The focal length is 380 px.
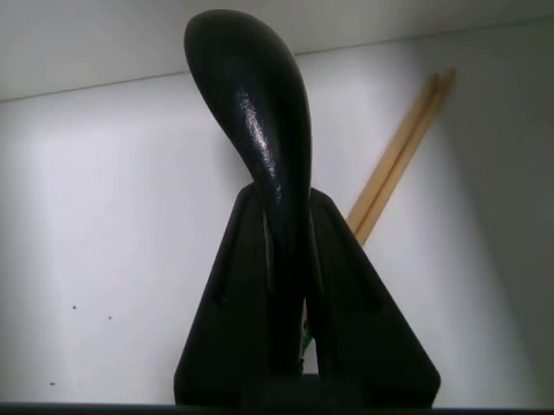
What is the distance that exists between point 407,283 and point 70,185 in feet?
0.556

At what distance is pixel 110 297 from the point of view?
0.547 feet

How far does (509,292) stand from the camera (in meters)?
0.192

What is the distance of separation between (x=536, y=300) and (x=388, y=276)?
76mm

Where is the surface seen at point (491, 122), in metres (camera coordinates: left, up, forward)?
(-0.115, 0.046, 0.207)

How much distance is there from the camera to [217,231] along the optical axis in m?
0.178

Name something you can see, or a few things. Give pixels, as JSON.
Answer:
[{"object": "spoon", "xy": [248, 110]}]

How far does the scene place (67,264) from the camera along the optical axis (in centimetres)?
16.7

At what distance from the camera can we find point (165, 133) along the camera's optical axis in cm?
18.6

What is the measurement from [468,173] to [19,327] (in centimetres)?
22.8

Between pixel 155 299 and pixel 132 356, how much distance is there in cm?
2.6

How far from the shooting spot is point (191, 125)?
0.187 metres

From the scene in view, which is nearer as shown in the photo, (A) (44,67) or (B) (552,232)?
(A) (44,67)

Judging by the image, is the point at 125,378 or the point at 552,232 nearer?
the point at 125,378

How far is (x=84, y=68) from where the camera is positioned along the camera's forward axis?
0.164 m

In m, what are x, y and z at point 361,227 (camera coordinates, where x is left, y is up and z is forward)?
(-0.041, -0.010, 0.184)

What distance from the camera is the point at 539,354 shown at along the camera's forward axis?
0.187 meters

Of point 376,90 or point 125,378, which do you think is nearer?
point 125,378
